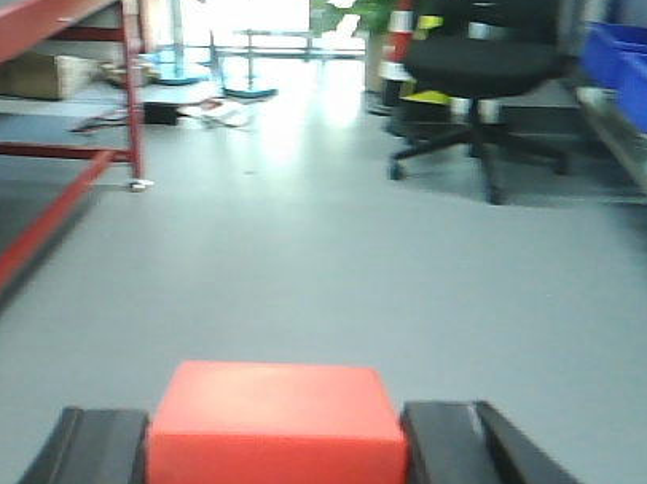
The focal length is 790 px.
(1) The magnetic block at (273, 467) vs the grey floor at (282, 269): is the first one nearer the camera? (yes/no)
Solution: Yes
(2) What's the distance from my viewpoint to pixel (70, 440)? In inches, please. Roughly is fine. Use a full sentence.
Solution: The estimated depth of pixel (70, 440) from the camera is 4 in.
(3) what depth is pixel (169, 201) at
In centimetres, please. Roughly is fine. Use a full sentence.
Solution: The camera sees pixel (169, 201) at a depth of 276 cm.
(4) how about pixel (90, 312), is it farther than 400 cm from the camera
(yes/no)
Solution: No
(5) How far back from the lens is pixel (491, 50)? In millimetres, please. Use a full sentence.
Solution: The camera sees pixel (491, 50) at a depth of 2932 mm.
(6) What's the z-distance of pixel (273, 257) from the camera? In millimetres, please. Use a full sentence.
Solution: Pixel (273, 257) is at a depth of 2387 mm.
